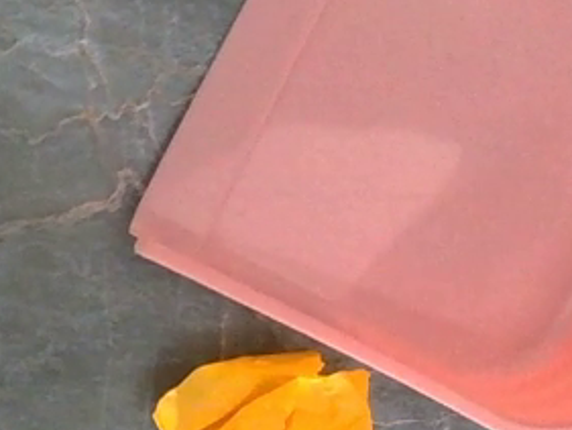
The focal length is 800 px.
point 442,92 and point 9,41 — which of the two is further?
point 442,92

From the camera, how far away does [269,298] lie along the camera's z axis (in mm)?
172

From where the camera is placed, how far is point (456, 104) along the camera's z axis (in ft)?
0.657

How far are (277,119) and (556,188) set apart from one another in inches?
3.19

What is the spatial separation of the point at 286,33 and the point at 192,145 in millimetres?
33

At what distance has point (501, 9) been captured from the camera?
7.98 inches

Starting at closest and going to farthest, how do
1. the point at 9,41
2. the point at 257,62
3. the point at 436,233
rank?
the point at 9,41 → the point at 257,62 → the point at 436,233

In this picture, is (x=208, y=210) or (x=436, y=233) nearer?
(x=208, y=210)

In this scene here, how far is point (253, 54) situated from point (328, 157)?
0.030 metres

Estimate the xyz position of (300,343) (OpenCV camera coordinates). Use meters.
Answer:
(0.003, 0.030, 0.190)

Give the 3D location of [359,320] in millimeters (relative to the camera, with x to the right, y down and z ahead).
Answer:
(17, 25, 193)

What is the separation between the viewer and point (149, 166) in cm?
17.2

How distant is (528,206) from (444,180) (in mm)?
27

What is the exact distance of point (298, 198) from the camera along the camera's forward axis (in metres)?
0.184

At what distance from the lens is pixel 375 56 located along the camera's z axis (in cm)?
19.0

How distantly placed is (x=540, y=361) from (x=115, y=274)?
113 mm

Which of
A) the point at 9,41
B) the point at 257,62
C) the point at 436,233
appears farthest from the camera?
the point at 436,233

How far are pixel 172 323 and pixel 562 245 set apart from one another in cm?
10.8

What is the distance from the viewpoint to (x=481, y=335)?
20.9cm

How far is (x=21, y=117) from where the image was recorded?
6.32 inches

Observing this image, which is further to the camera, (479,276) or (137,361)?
(479,276)

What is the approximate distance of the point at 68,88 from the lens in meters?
0.164

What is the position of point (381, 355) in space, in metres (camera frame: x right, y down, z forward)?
(0.021, 0.031, 0.176)
